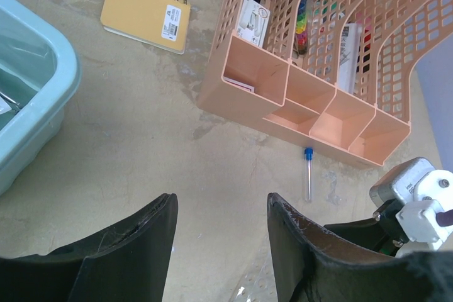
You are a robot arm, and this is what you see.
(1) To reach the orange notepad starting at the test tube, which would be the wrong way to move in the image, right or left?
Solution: right
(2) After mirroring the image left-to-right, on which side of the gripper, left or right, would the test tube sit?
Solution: left
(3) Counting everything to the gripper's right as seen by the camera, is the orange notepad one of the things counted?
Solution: no
